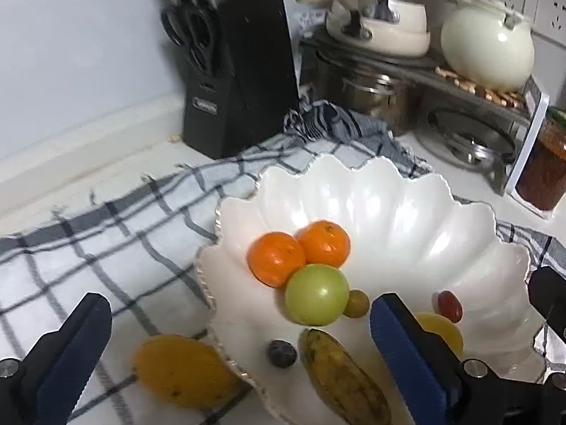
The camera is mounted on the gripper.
What's the depth of the spotted banana in this frame, in inches?
7.4 in.

Measure the straight-line distance from the green apple near 317,295 to the white scalloped bowl near 392,207. (in inches)
6.0 in.

Which is closer: the yellow-orange mango, the white scalloped bowl?
The yellow-orange mango.

How much distance separates the camera from the small dark fruit near 282,353, in inches?
8.9 in.

What's the depth to the small olive-coloured fruit near 356,304, in inches?
10.1 in.

